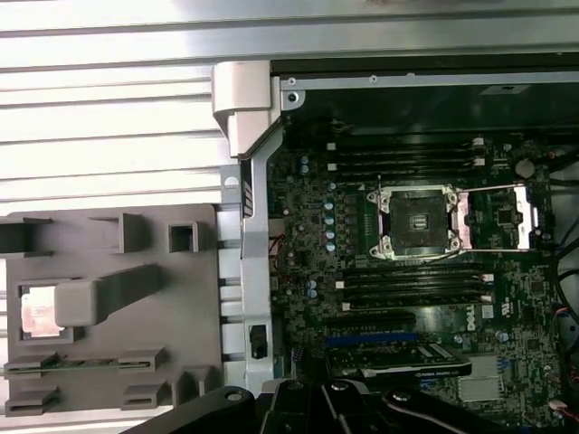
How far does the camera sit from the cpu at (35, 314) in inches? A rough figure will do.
Around 14 inches.

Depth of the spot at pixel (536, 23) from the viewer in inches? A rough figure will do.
That's 15 inches.

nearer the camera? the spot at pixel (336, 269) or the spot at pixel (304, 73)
the spot at pixel (304, 73)

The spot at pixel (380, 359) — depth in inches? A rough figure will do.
It's 12 inches away.

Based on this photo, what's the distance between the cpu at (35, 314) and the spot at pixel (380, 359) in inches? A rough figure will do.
My estimate is 13 inches.

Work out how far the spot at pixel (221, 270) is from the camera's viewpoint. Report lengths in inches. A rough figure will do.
About 15 inches from the camera.

